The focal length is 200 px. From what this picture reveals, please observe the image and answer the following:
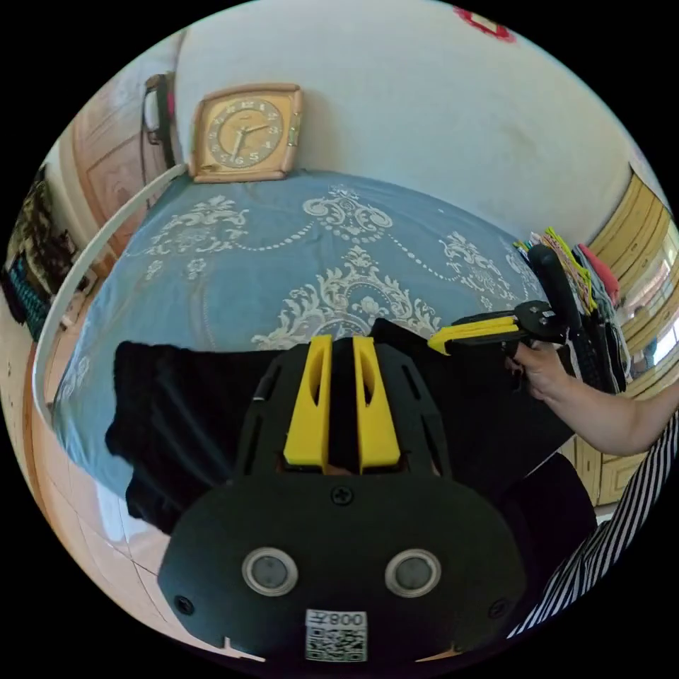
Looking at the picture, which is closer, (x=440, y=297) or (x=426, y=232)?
(x=440, y=297)

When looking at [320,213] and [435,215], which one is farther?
[435,215]

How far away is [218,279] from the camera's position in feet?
1.216

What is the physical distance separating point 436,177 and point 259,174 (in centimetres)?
84.4

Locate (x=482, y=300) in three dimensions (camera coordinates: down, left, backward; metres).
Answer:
(-0.138, -0.429, -0.509)

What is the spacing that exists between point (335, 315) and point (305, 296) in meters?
0.074

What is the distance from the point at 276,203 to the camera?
53.0 centimetres

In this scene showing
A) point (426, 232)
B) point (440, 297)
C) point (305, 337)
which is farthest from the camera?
point (426, 232)

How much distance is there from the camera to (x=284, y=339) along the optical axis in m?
0.341

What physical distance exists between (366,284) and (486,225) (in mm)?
1065

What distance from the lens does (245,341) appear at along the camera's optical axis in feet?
1.067

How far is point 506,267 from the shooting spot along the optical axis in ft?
2.214

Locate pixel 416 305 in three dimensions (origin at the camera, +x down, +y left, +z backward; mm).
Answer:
(-96, -174, -438)

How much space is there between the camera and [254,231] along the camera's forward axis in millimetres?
455

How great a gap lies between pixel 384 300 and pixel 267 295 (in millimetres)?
246

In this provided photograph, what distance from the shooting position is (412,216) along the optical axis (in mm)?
642

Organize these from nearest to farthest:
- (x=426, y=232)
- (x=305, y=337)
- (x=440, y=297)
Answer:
(x=305, y=337) < (x=440, y=297) < (x=426, y=232)

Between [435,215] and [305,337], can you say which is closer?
[305,337]

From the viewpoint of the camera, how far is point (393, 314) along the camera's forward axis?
41.2 cm

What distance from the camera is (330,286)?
410 mm

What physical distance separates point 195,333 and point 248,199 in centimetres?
52.1

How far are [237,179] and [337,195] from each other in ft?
1.418

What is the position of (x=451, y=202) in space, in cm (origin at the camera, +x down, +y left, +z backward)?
(-79.9, -61.1, -83.7)
